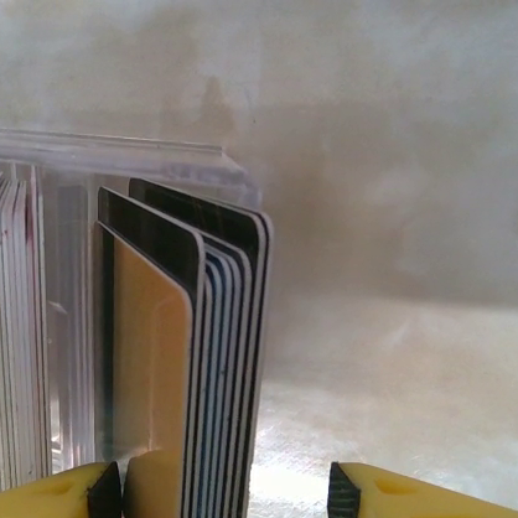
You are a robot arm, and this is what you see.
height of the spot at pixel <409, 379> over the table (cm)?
~0.0 centimetres
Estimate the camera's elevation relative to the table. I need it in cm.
~12.3 centimetres
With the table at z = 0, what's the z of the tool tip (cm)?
~4.6 centimetres
